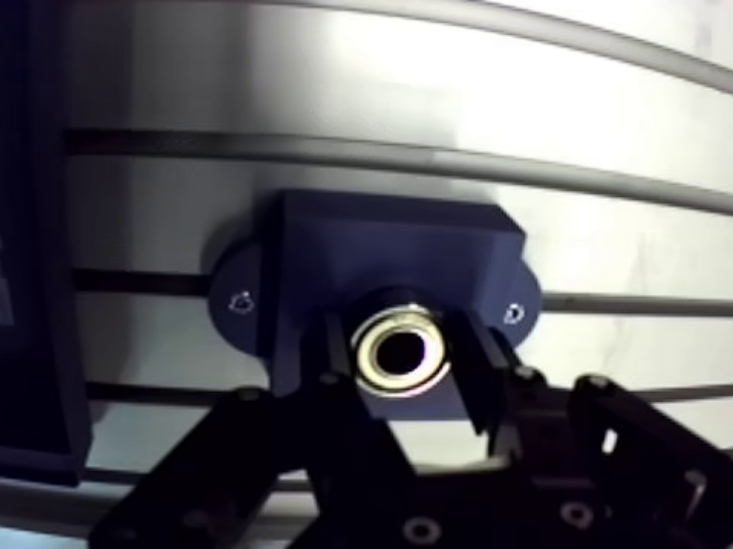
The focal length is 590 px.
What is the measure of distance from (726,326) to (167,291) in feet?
0.83

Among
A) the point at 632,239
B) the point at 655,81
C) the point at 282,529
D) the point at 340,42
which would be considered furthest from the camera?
the point at 282,529

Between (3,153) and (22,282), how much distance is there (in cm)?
4.6

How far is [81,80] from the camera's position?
157mm

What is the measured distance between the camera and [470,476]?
4.19 inches

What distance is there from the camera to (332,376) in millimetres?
136

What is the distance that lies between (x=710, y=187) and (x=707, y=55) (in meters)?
0.05

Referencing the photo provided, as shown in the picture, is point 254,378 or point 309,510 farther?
point 309,510

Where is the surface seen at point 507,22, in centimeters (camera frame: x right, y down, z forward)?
(4.7, -8.1, 17.4)

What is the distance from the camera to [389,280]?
17.6cm

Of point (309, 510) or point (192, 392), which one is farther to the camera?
point (309, 510)

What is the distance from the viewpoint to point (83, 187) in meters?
0.17

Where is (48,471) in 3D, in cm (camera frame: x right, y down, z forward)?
(-11.9, 7.6, 19.0)

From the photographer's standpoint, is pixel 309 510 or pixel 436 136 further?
pixel 309 510

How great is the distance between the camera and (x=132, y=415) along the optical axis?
21.8cm

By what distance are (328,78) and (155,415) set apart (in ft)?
0.47

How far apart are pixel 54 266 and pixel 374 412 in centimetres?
11.8

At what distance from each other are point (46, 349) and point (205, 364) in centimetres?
6.0

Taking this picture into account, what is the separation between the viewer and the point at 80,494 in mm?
236

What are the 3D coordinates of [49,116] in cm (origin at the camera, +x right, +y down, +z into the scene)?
(-9.2, -4.7, 14.9)

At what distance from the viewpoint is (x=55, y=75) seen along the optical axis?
0.15 metres

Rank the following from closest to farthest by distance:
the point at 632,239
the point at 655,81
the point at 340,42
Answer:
the point at 340,42 → the point at 655,81 → the point at 632,239

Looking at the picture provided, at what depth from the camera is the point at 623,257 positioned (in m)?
0.22
